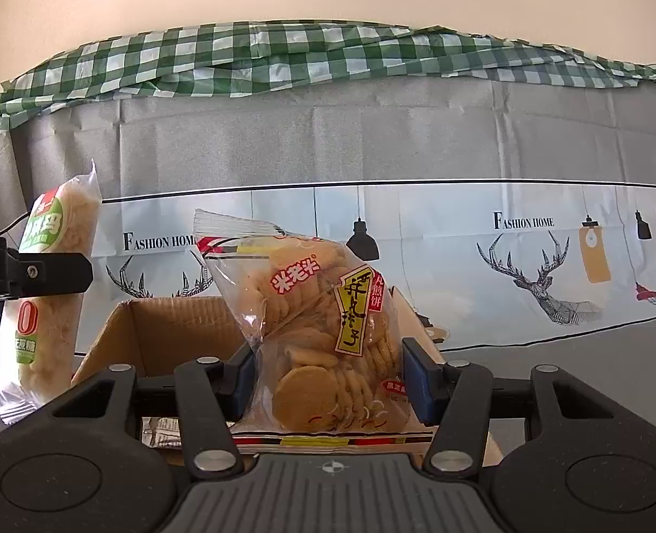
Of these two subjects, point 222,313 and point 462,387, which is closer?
point 462,387

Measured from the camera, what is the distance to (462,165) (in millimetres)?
635

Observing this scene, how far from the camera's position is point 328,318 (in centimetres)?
12.7

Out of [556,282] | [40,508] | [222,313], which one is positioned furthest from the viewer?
[556,282]

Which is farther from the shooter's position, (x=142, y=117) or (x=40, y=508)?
(x=142, y=117)

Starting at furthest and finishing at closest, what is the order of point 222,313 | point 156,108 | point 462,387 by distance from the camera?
1. point 156,108
2. point 222,313
3. point 462,387

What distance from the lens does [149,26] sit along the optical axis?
636 mm

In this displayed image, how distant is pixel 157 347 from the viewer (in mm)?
396

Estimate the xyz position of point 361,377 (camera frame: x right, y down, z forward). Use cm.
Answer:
(1.0, 3.4, 12.0)

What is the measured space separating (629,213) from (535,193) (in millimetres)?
260

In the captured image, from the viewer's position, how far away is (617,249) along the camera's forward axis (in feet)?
2.116

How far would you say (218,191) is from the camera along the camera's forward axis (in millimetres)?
605

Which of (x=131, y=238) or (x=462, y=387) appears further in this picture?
(x=131, y=238)

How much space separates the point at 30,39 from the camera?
0.606 meters

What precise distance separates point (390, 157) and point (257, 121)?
0.220 meters

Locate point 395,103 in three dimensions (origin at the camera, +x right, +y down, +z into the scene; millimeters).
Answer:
(110, -264, 612)

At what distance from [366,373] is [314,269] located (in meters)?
0.038

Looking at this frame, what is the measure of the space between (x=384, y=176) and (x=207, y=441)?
1.977ft

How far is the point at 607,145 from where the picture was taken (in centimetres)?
65.8

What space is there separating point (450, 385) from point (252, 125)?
1.889ft

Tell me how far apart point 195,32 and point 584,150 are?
2.490 feet

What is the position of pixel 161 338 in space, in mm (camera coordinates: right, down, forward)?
(-174, 77, 392)

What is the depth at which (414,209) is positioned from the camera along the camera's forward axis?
639mm
